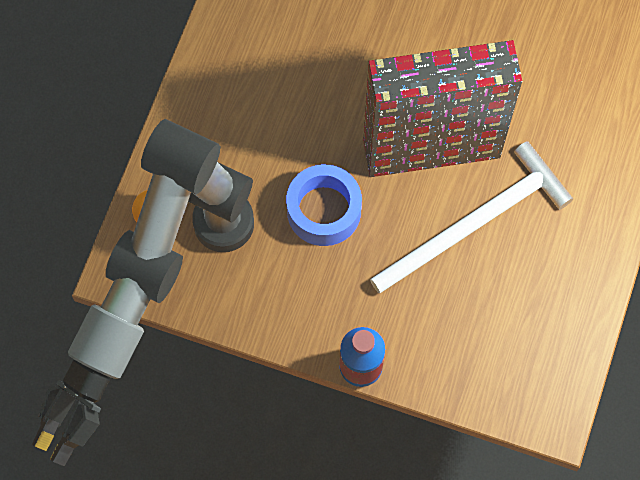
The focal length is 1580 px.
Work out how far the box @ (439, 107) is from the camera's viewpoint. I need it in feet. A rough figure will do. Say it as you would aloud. seven feet
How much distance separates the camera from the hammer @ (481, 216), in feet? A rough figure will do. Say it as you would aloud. eight feet
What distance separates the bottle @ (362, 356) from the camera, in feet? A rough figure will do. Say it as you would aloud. seven feet
